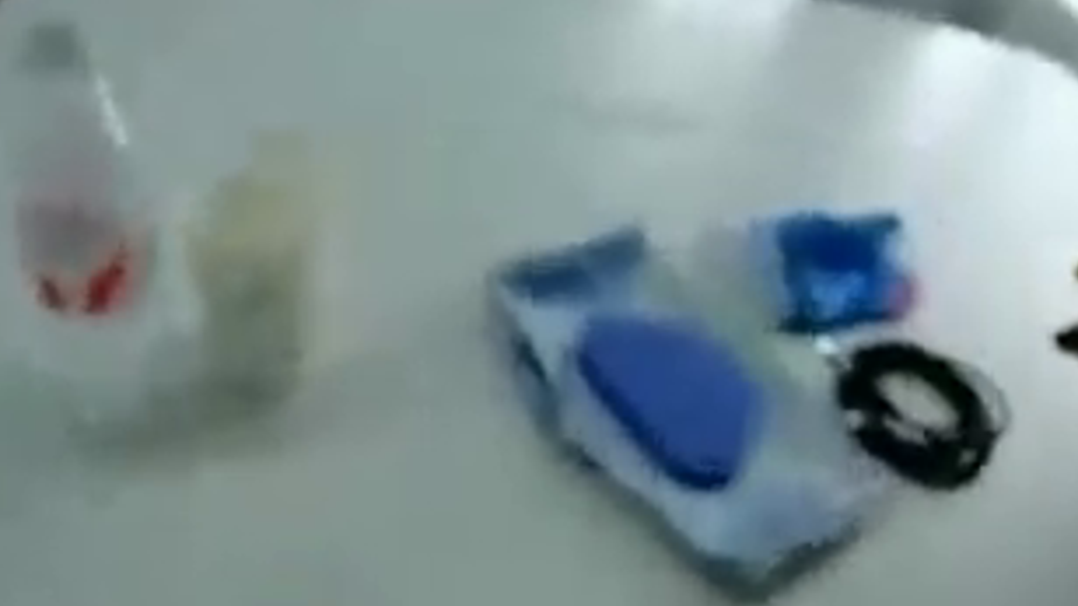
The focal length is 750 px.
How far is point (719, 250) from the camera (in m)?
0.492
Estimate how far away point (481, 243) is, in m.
0.434
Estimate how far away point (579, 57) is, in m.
0.715
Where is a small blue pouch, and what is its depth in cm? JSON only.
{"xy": [733, 450], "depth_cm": 34.5}
